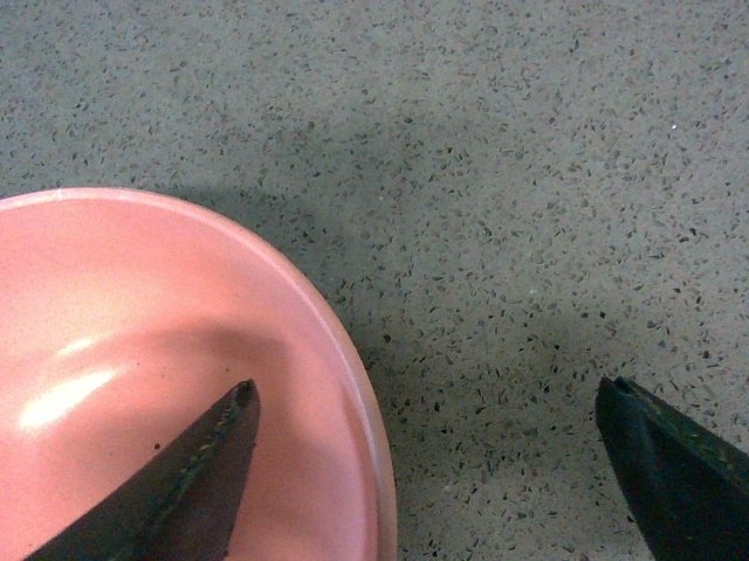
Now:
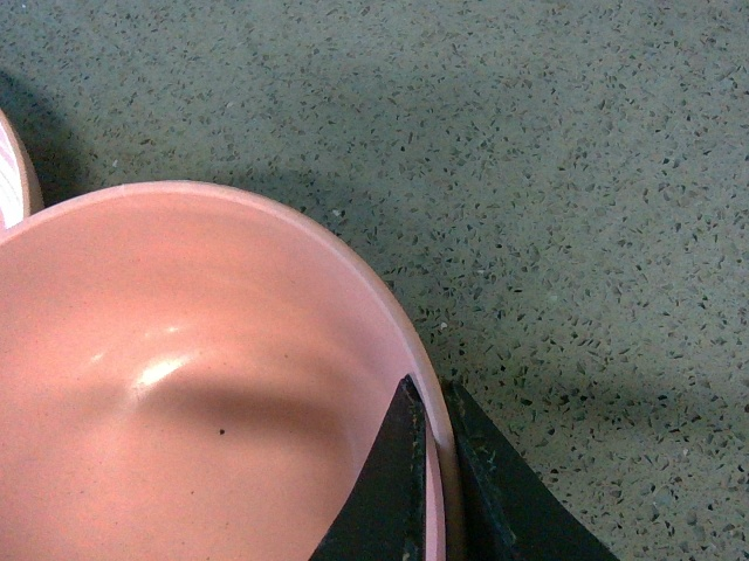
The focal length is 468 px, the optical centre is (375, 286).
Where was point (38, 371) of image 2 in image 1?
out of view
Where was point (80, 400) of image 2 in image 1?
out of view
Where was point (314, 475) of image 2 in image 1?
out of view
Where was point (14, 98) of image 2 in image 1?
out of view
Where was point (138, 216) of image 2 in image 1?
moved
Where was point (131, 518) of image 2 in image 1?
out of view
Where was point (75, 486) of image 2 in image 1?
out of view
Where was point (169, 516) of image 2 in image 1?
out of view
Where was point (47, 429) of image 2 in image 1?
out of view
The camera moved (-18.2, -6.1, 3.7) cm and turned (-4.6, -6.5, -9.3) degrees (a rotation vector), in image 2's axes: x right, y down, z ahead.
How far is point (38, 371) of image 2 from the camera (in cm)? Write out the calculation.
Match in image 1: out of view, so can't triangulate
Estimated depth ≈ 12.5 cm
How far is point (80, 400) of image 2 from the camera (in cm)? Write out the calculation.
Match in image 1: out of view, so can't triangulate
Estimated depth ≈ 13.2 cm
